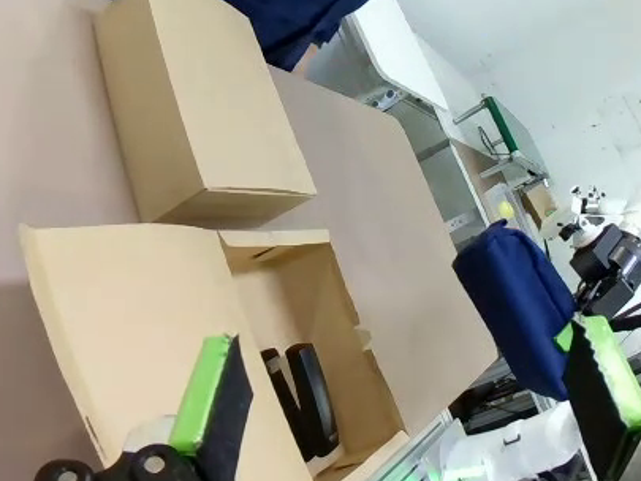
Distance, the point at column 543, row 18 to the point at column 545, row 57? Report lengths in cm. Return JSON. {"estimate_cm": 26.5}
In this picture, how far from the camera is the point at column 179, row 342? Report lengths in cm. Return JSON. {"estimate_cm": 36.1}
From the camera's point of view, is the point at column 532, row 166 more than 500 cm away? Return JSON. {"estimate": false}
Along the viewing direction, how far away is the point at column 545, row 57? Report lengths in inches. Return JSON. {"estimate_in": 130.9}
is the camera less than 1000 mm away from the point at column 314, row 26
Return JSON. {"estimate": true}
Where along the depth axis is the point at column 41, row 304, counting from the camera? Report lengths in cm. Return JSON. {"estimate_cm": 27.3}
